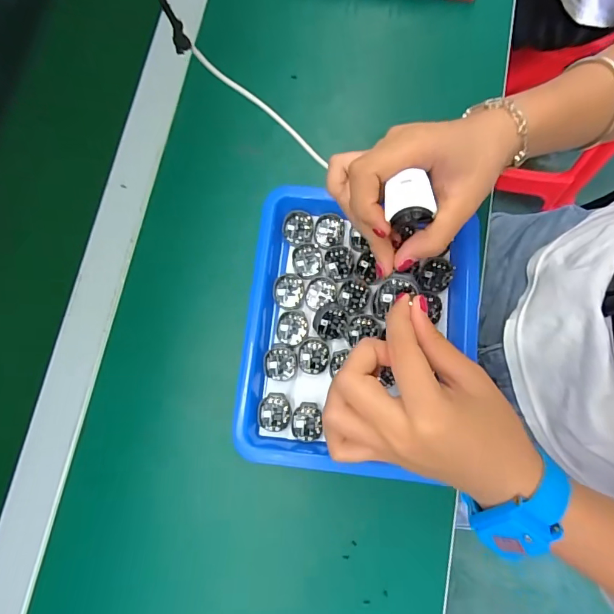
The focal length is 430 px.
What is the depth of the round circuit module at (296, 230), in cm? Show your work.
Edge pixels: (298, 210), (298, 245)
True size ≈ 2.9 cm
Size in the image = 245 − 210 = 35 px
Depth = focal length × true size / size in the image = 430 × 2.9 / 35 = 35.6 cm
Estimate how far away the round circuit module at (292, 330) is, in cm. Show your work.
Edge pixels: (293, 310), (293, 347)
True size ≈ 2.9 cm
Size in the image = 347 − 310 = 37 px
Depth = focal length × true size / size in the image = 430 × 2.9 / 37 = 33.7 cm
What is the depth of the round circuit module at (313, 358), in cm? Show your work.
Edge pixels: (313, 337), (313, 375)
True size ≈ 3.0 cm
Size in the image = 375 − 337 = 38 px
Depth = focal length × true size / size in the image = 430 × 3.0 / 38 = 33.9 cm
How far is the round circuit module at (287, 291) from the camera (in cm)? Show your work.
Edge pixels: (288, 273), (288, 309)
True size ≈ 2.9 cm
Size in the image = 309 − 273 = 36 px
Depth = focal length × true size / size in the image = 430 × 2.9 / 36 = 34.6 cm
